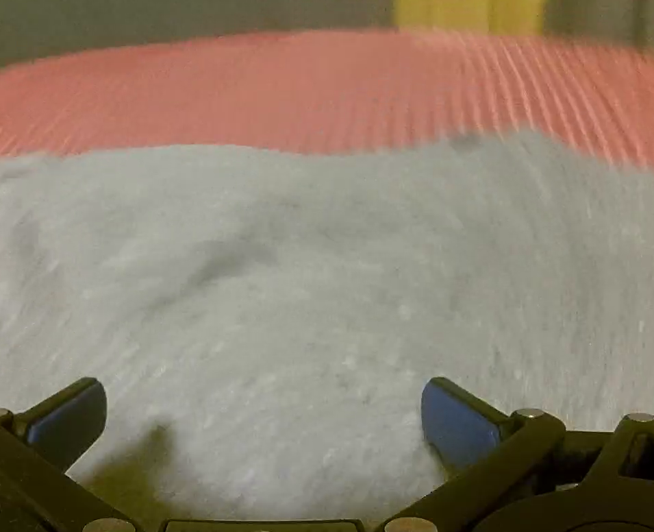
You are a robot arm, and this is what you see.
### Who's closer to the camera, the point at x=396, y=56 or the point at x=491, y=13?
point at x=396, y=56

### How far is the point at x=513, y=88 from me, looking through this camera in centimeters?
33.7

### Distance, the point at x=396, y=56 to the point at x=652, y=60 in centimeters?
24.0

### Of the point at x=267, y=228 and the point at x=652, y=60, which one is farther from the camera?
point at x=652, y=60

